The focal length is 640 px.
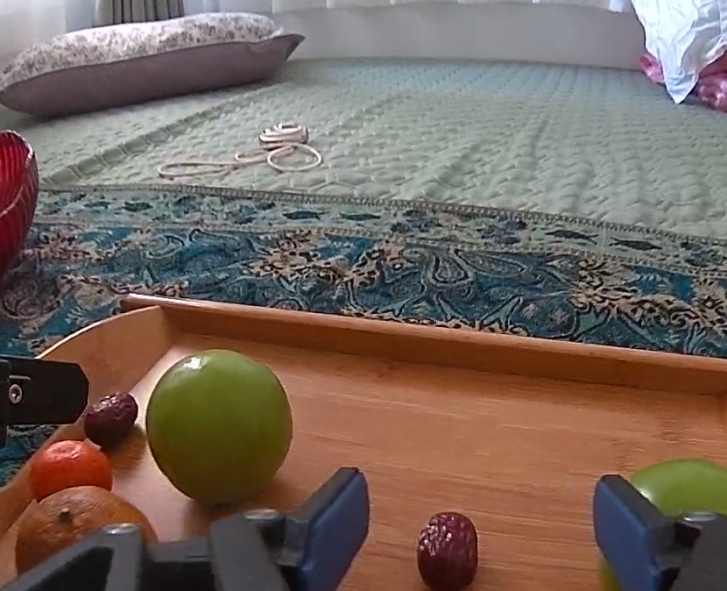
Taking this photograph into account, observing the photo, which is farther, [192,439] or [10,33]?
[10,33]

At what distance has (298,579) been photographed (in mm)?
86

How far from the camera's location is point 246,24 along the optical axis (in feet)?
4.19

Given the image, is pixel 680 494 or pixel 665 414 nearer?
pixel 680 494

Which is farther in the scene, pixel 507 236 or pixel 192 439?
pixel 507 236

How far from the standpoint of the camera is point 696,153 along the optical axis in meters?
0.77

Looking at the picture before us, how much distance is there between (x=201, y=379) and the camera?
24.2cm

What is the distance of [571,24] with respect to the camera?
4.690 feet

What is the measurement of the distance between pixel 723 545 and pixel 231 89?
135.2cm

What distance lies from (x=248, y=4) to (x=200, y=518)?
5.449 ft

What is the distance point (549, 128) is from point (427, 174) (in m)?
0.32

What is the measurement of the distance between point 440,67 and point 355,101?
440 mm

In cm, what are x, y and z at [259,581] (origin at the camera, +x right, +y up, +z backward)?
(-1.4, -3.5, -7.6)

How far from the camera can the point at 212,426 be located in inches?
9.21

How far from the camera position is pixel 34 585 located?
7.3 centimetres

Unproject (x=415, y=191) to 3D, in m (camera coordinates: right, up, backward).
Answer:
(0.047, 0.096, -0.603)

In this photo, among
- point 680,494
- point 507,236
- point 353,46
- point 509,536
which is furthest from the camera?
point 353,46

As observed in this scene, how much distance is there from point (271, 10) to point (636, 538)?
174.8 cm

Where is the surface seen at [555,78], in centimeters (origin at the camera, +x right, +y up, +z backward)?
(39.6, 46.9, -130.5)

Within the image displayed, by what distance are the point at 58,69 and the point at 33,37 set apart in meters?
0.30

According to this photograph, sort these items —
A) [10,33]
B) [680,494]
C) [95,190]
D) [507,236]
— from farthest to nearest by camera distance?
[10,33] → [95,190] → [507,236] → [680,494]

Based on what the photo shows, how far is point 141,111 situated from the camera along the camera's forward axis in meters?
1.19

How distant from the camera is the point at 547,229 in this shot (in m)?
0.51
